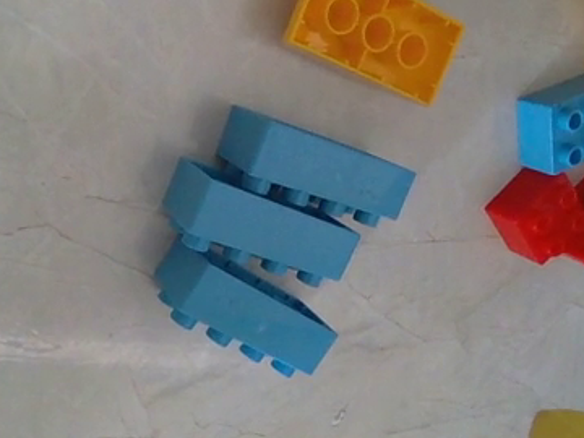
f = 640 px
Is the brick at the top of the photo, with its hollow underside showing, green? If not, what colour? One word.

Yellow

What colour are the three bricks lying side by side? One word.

Blue

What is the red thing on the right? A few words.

A toy building brick

From where this photo was taken, how far away is the red brick seen at 576,219 in cm?

29.3

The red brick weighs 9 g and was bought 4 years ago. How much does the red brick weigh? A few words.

9 g

